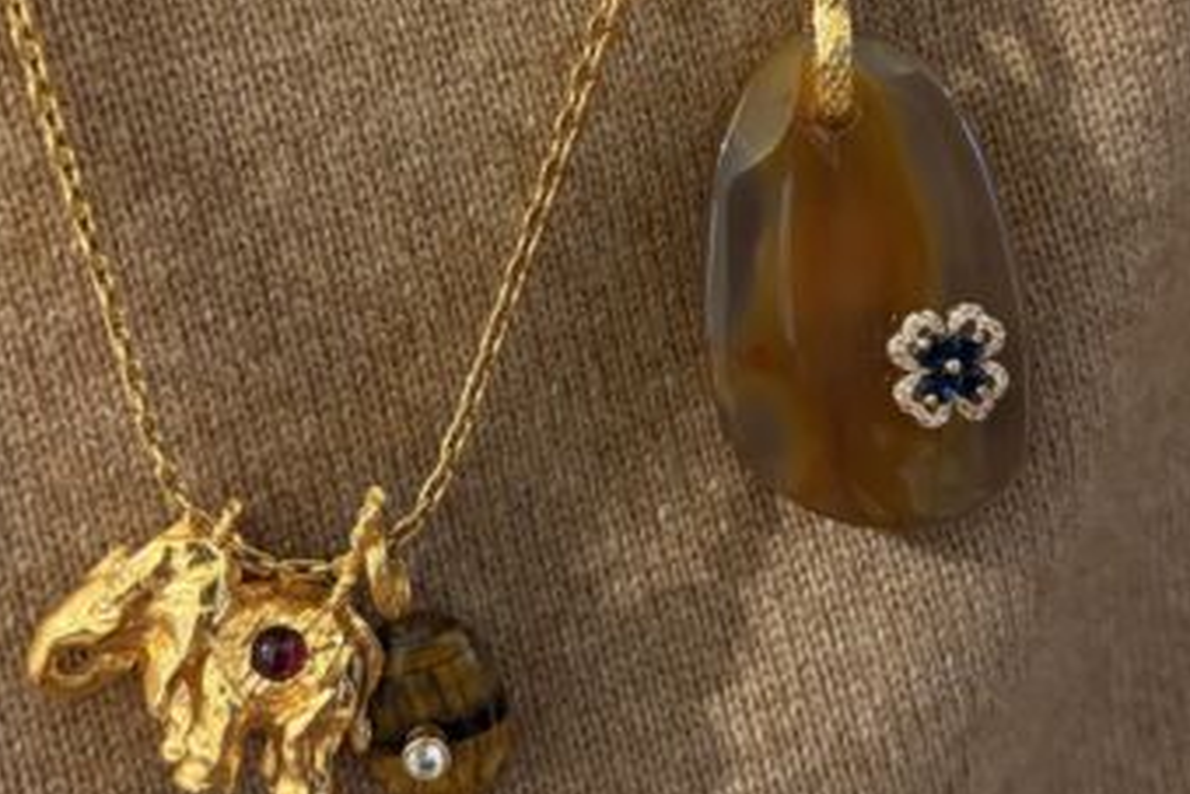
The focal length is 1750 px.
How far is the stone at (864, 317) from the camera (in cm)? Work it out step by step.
Edge pixels: (861, 43), (879, 532)
Actual span ≈ 5.9 cm
Span in the image = √((879 - 861)² + (532 - 43)²) = 489 px
Depth = focal length × actual span / span in the image = 1750 × 5.9 / 489 = 21.1 cm
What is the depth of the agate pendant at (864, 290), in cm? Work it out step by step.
Edge pixels: (861, 44), (886, 533)
Actual span ≈ 5.9 cm
Span in the image = √((886 - 861)² + (533 - 44)²) = 490 px
Depth = focal length × actual span / span in the image = 1750 × 5.9 / 490 = 21.1 cm
